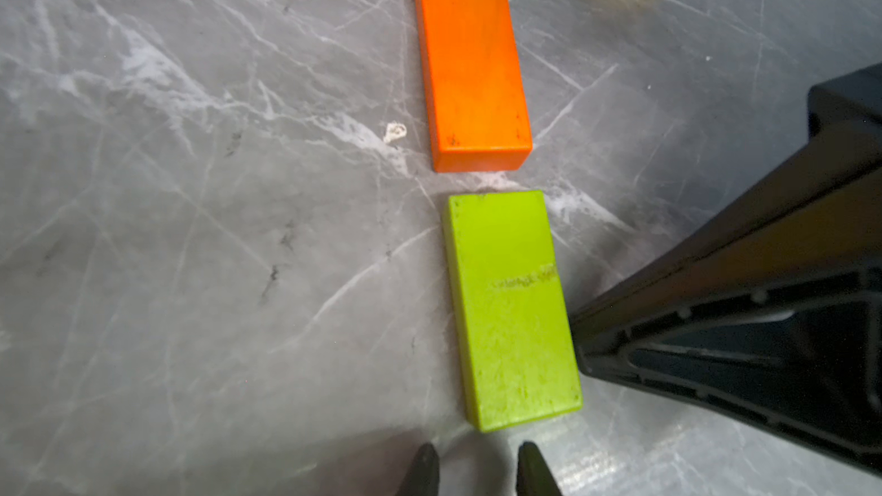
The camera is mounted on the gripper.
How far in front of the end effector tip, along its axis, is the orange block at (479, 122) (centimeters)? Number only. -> 5.2
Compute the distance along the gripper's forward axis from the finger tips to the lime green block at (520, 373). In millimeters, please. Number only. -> 12
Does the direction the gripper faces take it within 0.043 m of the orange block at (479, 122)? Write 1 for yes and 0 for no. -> 0
